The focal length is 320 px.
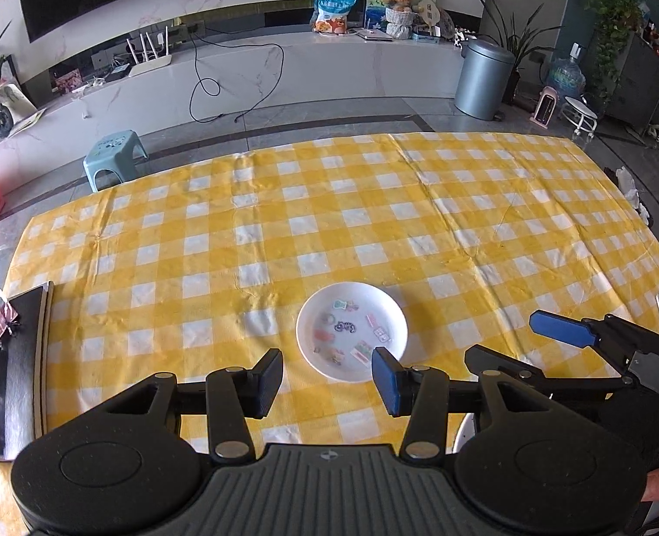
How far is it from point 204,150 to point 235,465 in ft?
4.287

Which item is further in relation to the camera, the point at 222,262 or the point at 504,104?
the point at 504,104

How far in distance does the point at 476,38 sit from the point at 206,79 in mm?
1344

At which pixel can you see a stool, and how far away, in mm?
(114, 154), 911 mm

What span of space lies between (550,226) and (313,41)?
1270 mm

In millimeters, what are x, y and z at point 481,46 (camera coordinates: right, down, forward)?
(725, -1067, 1158)

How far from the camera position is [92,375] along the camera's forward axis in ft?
0.812

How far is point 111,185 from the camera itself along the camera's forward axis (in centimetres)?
99.7

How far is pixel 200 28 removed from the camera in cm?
111.8

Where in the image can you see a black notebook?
[18,365]

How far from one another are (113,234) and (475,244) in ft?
1.503

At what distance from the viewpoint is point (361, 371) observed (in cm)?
26.7

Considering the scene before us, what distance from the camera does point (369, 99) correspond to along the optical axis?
1.442 metres

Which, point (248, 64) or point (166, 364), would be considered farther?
point (248, 64)

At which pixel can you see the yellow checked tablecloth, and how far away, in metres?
(282, 231), 0.362 metres

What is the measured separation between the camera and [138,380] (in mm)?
252

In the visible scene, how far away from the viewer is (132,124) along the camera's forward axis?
3.809 ft

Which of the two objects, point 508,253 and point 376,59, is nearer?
point 508,253

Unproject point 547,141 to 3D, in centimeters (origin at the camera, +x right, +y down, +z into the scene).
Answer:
(48.1, -28.4, 55.8)

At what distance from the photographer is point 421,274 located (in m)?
0.334

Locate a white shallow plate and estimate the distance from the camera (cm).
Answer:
(388, 310), 29.6 cm
